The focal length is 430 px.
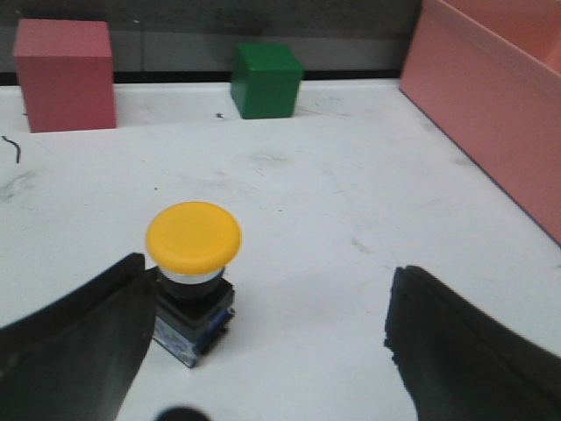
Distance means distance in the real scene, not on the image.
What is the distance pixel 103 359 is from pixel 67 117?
0.900ft

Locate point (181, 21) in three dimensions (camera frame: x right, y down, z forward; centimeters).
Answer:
(-8.5, -14.4, 36.8)

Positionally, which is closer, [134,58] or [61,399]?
[61,399]

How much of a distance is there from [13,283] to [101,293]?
17.5cm

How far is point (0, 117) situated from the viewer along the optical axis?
323mm

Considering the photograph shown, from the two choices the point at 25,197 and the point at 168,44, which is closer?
the point at 25,197

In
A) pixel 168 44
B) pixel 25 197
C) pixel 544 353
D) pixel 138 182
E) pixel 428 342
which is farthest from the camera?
pixel 168 44

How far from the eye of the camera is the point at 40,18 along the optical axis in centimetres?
33.2

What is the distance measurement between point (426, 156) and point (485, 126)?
5.2cm

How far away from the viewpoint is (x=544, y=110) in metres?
0.313

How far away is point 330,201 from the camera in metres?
0.317

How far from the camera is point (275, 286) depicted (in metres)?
0.252

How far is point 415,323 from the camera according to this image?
10.0 cm

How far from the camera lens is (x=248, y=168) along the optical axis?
329 millimetres

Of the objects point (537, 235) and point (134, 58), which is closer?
point (537, 235)

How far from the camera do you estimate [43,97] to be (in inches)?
11.85

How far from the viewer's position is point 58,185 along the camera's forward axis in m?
0.282

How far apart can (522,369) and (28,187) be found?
289 mm

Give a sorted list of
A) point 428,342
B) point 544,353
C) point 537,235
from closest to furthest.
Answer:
point 544,353
point 428,342
point 537,235

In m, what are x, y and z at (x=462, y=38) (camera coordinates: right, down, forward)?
(0.156, -0.132, 0.374)

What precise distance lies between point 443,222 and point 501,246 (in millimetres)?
42

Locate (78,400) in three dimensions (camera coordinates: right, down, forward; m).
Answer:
(-0.036, 0.038, 0.078)

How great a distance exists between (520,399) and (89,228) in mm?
246
